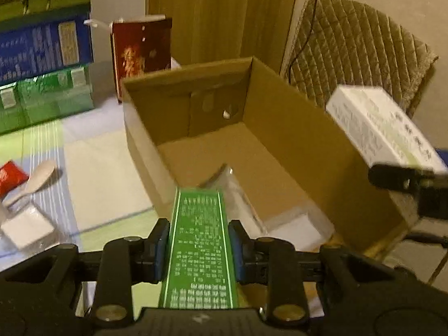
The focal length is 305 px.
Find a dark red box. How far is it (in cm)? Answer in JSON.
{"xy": [141, 50], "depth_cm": 49.3}
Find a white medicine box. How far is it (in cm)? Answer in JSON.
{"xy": [381, 129], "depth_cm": 19.6}
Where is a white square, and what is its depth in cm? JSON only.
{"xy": [28, 229], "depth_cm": 31.6}
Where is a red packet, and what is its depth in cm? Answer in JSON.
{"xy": [4, 176], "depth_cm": 38.3}
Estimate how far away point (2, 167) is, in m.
0.39
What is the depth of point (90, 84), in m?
0.51
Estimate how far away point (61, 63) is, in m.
0.46
